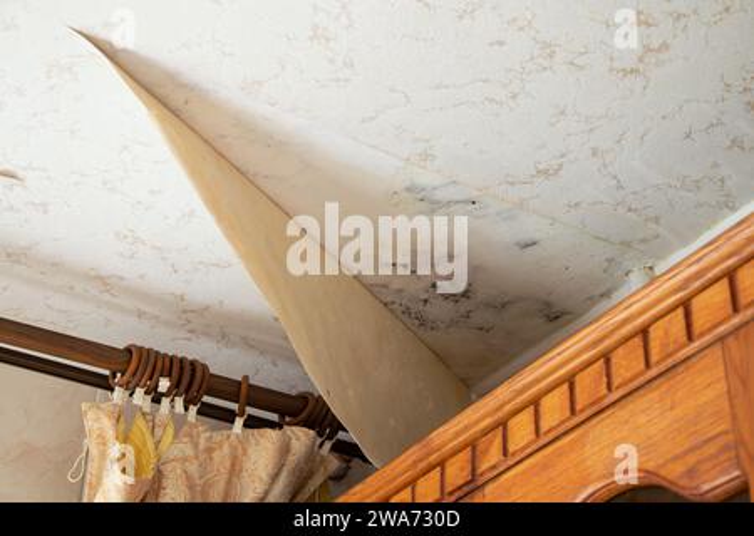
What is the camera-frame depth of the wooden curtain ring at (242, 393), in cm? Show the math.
Edge pixels: (245, 375), (240, 417)
Actual size across the view ≈ 6.5 cm
Size in pixels = √((245 − 240)² + (417 − 375)²) = 42 px
Focal length ≈ 1030 px
Distance = focal length × actual size ÷ size in pixels = 1030 × 6.5 ÷ 42 = 159.4 cm
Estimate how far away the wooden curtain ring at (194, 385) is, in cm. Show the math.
Edge pixels: (199, 360), (191, 405)
Actual size across the view ≈ 6.6 cm
Size in pixels = √((199 − 191)² + (405 − 360)²) = 46 px
Distance = focal length × actual size ÷ size in pixels = 1030 × 6.6 ÷ 46 = 147.8 cm
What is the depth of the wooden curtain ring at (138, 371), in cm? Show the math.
Edge pixels: (137, 345), (133, 389)
Actual size across the view ≈ 6.3 cm
Size in pixels = √((137 − 133)² + (389 − 345)²) = 44 px
Distance = focal length × actual size ÷ size in pixels = 1030 × 6.3 ÷ 44 = 147.5 cm
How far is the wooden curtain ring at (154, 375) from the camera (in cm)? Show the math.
Edge pixels: (156, 350), (153, 395)
Actual size across the view ≈ 6.4 cm
Size in pixels = √((156 − 153)² + (395 − 350)²) = 45 px
Distance = focal length × actual size ÷ size in pixels = 1030 × 6.4 ÷ 45 = 146.5 cm
